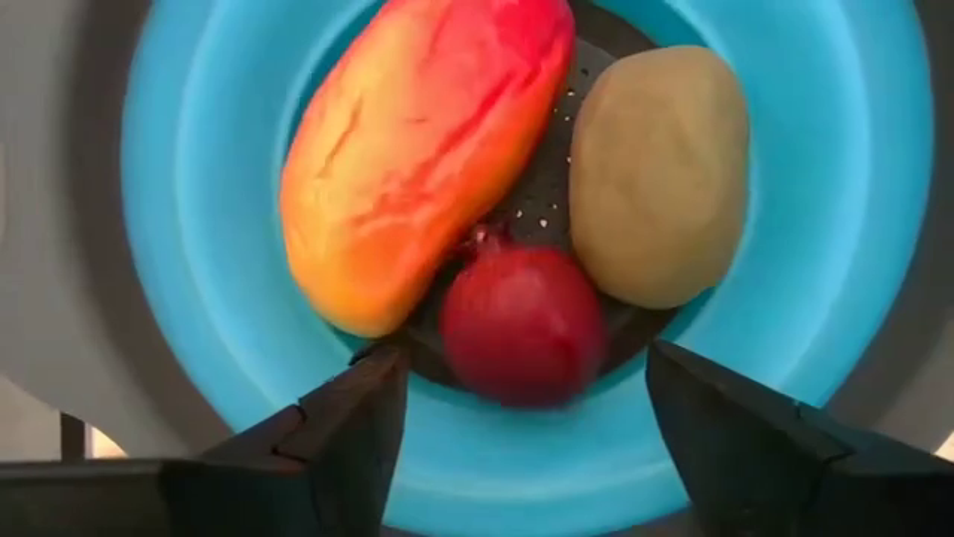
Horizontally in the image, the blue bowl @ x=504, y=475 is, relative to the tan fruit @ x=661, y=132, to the left.
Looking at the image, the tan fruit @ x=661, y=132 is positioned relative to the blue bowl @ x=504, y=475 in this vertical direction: up.
